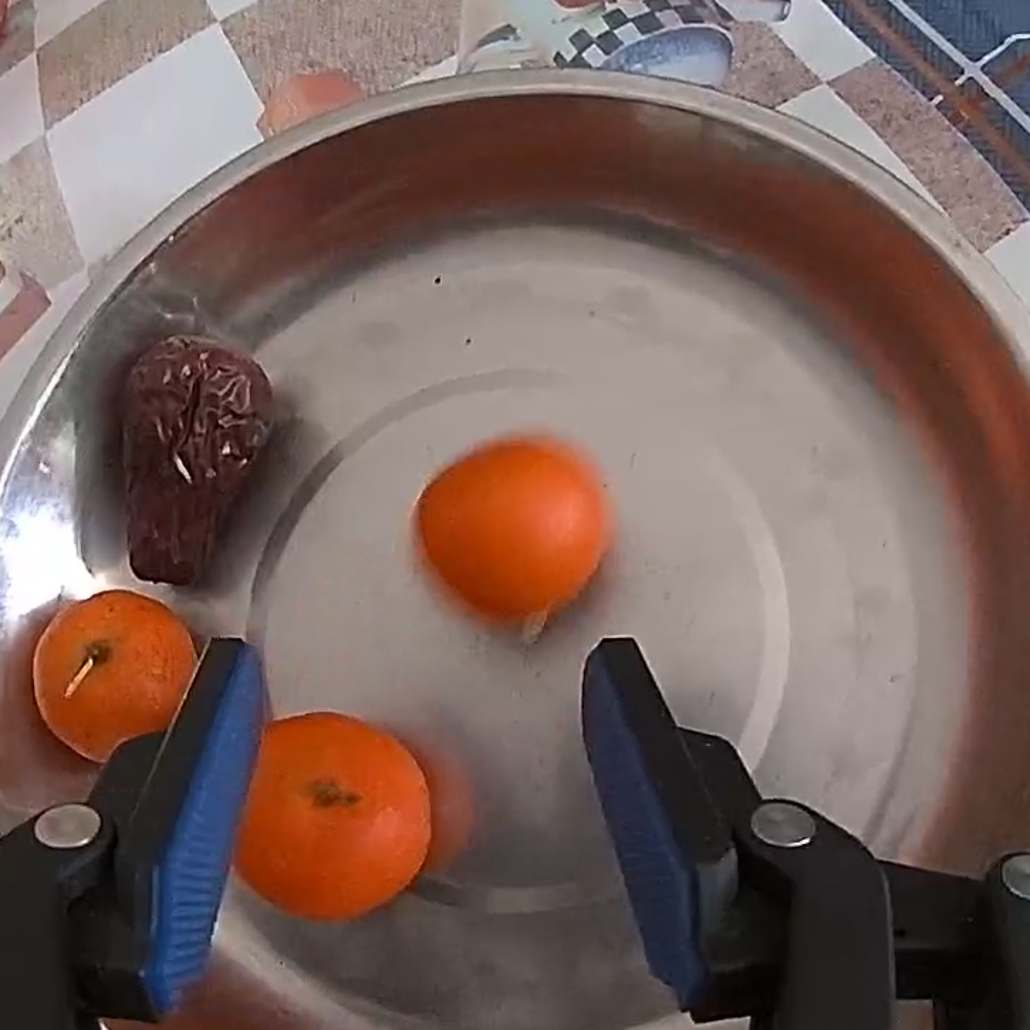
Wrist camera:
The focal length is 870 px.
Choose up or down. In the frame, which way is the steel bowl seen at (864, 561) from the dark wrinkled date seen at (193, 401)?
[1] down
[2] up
1
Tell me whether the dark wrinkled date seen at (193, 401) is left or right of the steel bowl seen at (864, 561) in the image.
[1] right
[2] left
2
